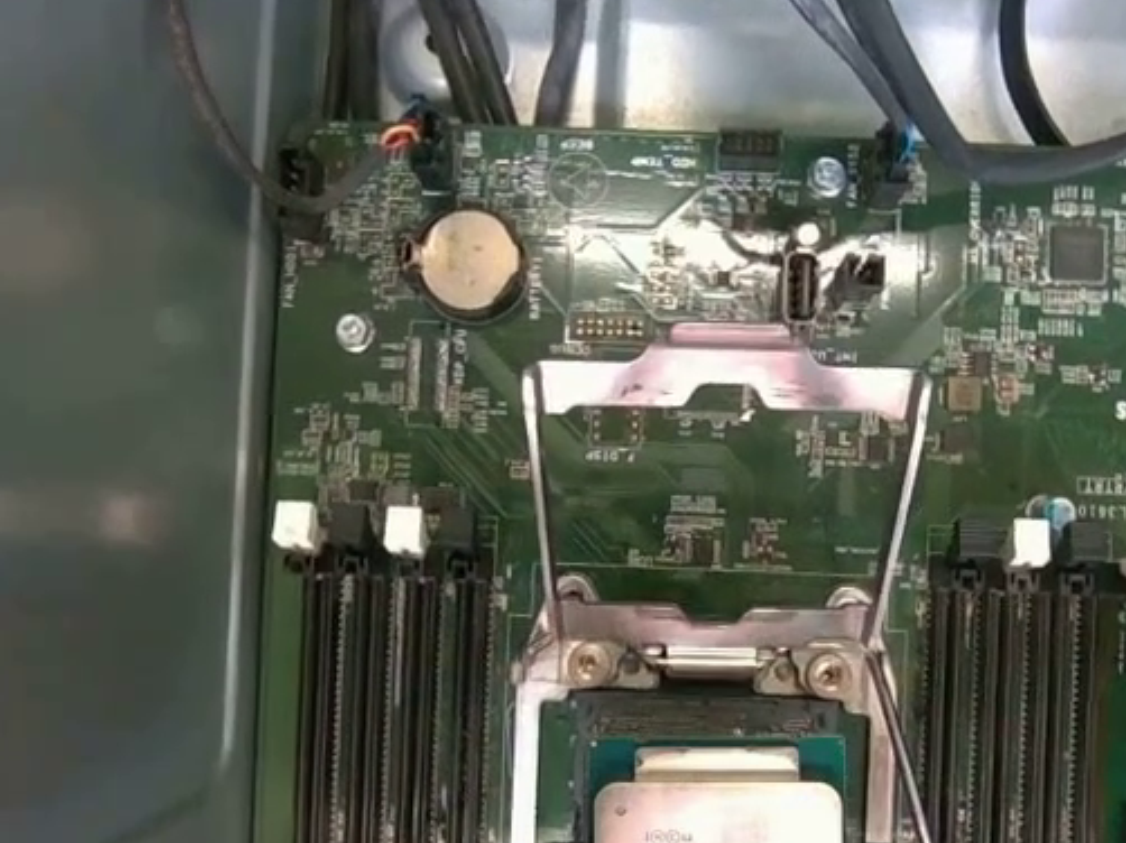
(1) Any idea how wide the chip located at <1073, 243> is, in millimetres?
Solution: 12
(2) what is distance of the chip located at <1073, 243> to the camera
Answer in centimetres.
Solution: 18
